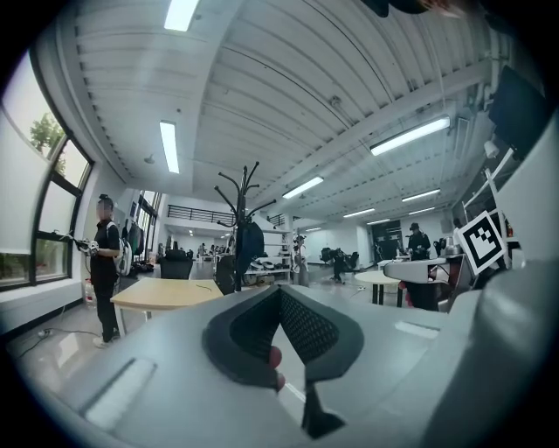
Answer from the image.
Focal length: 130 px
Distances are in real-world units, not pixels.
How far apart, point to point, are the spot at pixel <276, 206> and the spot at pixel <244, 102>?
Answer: about 3.45m
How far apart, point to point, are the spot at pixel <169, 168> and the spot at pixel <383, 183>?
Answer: about 4.83m
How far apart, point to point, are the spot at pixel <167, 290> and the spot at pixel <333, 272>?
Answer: about 5.14m
